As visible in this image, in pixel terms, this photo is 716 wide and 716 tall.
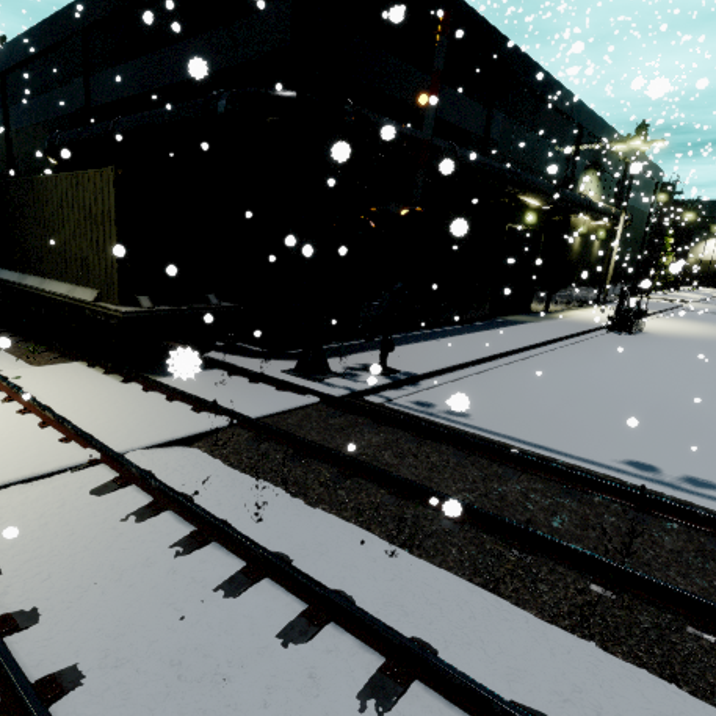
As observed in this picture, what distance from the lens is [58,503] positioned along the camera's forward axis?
523 centimetres

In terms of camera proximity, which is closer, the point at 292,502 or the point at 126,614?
the point at 126,614

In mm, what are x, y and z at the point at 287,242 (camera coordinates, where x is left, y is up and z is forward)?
(1131, 1776, 7862)

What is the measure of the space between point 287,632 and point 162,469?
324 cm

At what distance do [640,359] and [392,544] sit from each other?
669 inches

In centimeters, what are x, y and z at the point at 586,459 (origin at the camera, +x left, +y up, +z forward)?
(-379, -175, 875)

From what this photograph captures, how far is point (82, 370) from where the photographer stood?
10.3m

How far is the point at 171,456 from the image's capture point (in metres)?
6.78

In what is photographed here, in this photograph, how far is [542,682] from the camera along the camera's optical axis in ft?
12.0

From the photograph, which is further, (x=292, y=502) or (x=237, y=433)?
(x=237, y=433)

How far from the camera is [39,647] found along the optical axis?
10.8ft

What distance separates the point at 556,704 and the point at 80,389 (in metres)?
8.87

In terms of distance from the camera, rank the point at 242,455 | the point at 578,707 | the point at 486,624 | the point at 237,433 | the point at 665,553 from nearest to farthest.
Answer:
the point at 578,707
the point at 486,624
the point at 665,553
the point at 242,455
the point at 237,433

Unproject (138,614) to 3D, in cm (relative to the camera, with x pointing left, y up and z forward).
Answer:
(178, -209, 379)

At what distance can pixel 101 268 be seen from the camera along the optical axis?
402 inches

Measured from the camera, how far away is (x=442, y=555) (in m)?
5.35

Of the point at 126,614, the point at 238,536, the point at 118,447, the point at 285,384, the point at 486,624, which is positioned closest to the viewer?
the point at 126,614

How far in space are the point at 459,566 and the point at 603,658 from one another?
4.73 ft

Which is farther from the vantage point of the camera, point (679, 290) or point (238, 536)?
point (679, 290)

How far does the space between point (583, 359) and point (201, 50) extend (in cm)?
1550

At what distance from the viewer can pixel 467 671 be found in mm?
3660

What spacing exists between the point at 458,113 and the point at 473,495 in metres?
16.6

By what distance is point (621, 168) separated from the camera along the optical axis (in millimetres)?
34812
